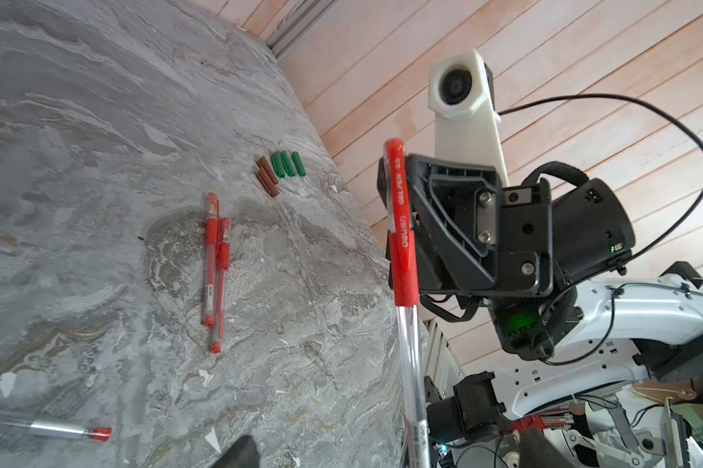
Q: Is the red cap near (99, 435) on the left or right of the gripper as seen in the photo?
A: left
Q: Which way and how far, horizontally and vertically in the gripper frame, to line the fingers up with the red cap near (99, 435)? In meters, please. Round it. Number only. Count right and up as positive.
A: -0.18, -0.10
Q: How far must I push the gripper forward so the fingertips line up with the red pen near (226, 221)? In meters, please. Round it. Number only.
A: 0.29
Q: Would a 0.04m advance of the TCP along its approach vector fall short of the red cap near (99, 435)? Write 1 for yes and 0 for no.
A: 1
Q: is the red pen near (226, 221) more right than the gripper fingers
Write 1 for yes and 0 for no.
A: 0
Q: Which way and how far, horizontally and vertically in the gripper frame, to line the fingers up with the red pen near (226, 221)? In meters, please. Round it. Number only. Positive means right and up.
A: -0.18, -0.04
